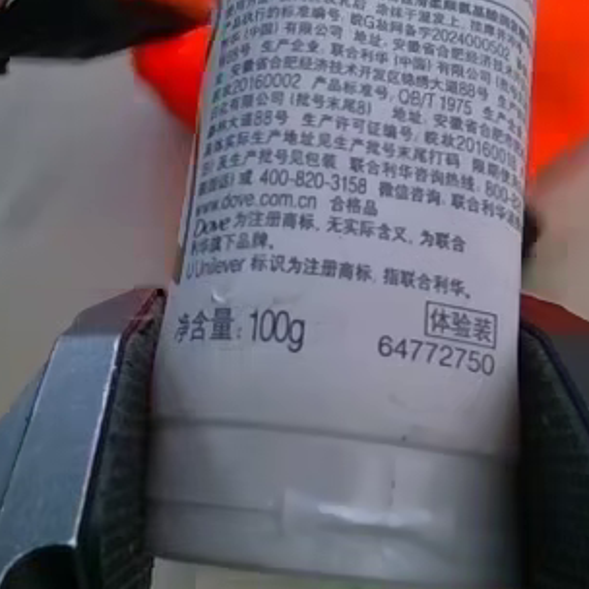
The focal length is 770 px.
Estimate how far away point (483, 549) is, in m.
0.07
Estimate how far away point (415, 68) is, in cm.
8.2
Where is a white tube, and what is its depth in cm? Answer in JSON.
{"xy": [338, 363], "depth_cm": 7.1}
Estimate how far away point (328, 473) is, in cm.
6.8
